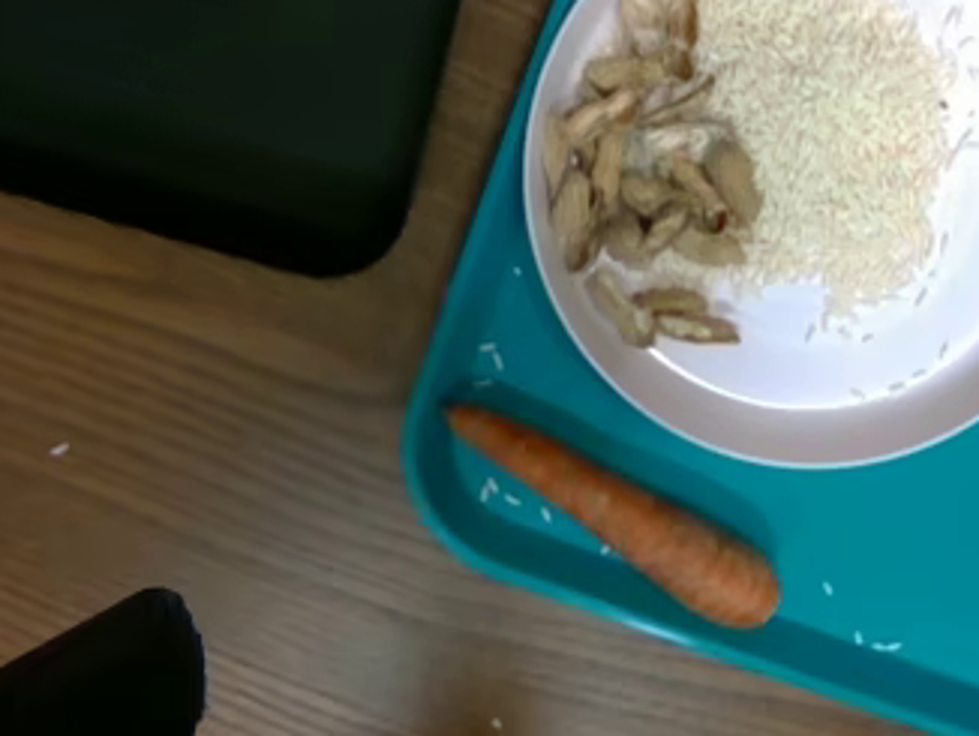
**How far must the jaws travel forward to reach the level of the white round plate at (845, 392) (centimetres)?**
21.3 centimeters.

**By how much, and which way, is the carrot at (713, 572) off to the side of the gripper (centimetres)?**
Right 2.9 centimeters.

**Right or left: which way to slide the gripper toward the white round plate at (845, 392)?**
Right.

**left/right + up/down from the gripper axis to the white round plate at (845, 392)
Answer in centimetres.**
Right 7.5 centimeters and down 10.1 centimeters.

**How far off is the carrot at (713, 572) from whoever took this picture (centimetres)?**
31.8 centimeters.

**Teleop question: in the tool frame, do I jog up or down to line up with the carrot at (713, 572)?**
Down.

